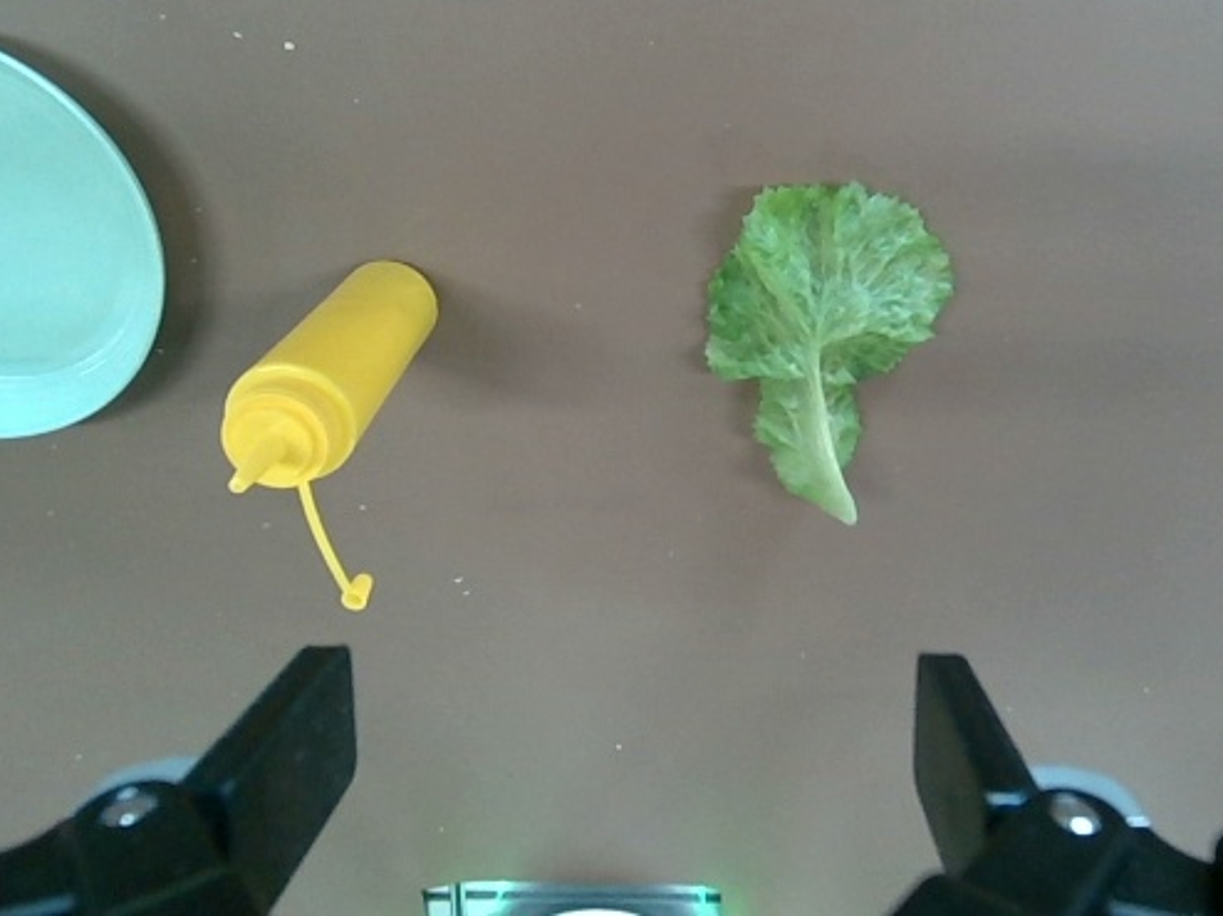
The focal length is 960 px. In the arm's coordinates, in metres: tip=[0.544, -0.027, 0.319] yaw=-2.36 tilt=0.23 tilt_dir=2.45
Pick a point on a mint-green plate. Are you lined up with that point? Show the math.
Mint-green plate: pixel (38, 278)
Spot straight below the gripper: (660, 223)
Gap right in the picture ≈ -0.305 m
Gap up in the picture ≈ -0.022 m
Picture right, in the arm's axes = (cos(yaw), sin(yaw)) = (cos(-2.36), sin(-2.36)) = (-0.710, -0.704)
Picture up, in the arm's axes = (-sin(yaw), cos(yaw)) = (0.704, -0.710)
Move = gap right × picture right + gap up × picture up = -0.305 × (-0.710, -0.704) + (-0.022) × (0.704, -0.710) = (0.201, 0.230) m
Target = tip + move = (0.544, -0.027) + (0.201, 0.230) = (0.745, 0.203) m
Length of the move = √(0.201² + 0.230²) = 0.305 m
Lined up (within 0.02 m)? 0.305 ≥ 0.02, so no
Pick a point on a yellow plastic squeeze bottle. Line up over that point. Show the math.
Yellow plastic squeeze bottle: pixel (300, 407)
Spot straight below the gripper: (660, 223)
Gap right in the picture ≈ -0.123 m
Gap up in the picture ≈ -0.026 m
Picture right, in the arm's axes = (cos(yaw), sin(yaw)) = (cos(-2.36), sin(-2.36)) = (-0.710, -0.704)
Picture up, in the arm's axes = (-sin(yaw), cos(yaw)) = (0.704, -0.710)
Move = gap right × picture right + gap up × picture up = -0.123 × (-0.710, -0.704) + (-0.026) × (0.704, -0.710) = (0.069, 0.105) m
Target = tip + move = (0.544, -0.027) + (0.069, 0.105) = (0.613, 0.078) m
Length of the move = √(0.069² + 0.105²) = 0.126 m
Lined up to begin with (within 0.02 m)? 0.126 ≥ 0.02, so no
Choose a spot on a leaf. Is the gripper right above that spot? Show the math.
Leaf: pixel (835, 278)
Spot straight below the gripper: (660, 223)
Gap right in the picture ≈ 0.084 m
Gap up in the picture ≈ -0.025 m
Picture right, in the arm's axes = (cos(yaw), sin(yaw)) = (cos(-2.36), sin(-2.36)) = (-0.710, -0.704)
Picture up, in the arm's axes = (-sin(yaw), cos(yaw)) = (0.704, -0.710)
Move = gap right × picture right + gap up × picture up = 0.084 × (-0.710, -0.704) + (-0.025) × (0.704, -0.710) = (-0.077, -0.041) m
Target = tip + move = (0.544, -0.027) + (-0.077, -0.041) = (0.467, -0.068) m
Length of the move = √((-0.077)² + (-0.041)²) = 0.087 m
Lined up (within 0.02 m)? 0.087 ≥ 0.02, so no
